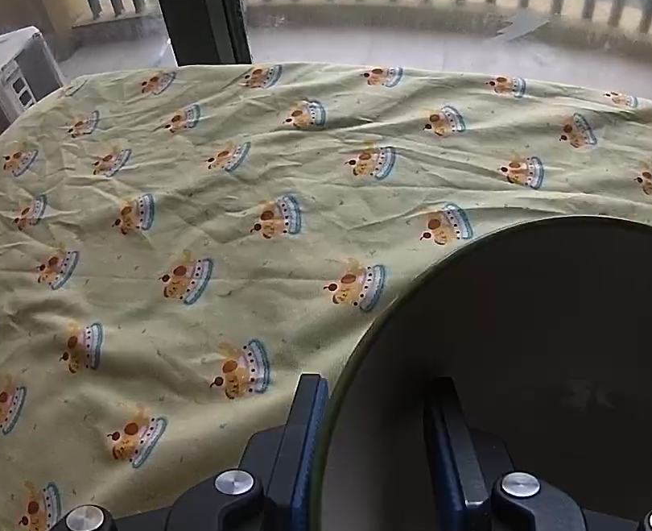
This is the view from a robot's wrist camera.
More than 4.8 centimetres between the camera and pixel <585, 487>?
Yes
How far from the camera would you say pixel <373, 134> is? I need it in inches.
Around 15.4 inches.
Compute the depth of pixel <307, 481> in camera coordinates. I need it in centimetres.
About 8.5 centimetres.
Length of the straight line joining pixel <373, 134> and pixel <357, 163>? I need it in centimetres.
About 3.6 centimetres apart.
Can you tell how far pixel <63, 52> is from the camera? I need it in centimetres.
Its depth is about 212.3 centimetres.
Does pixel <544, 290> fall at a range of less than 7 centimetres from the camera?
No
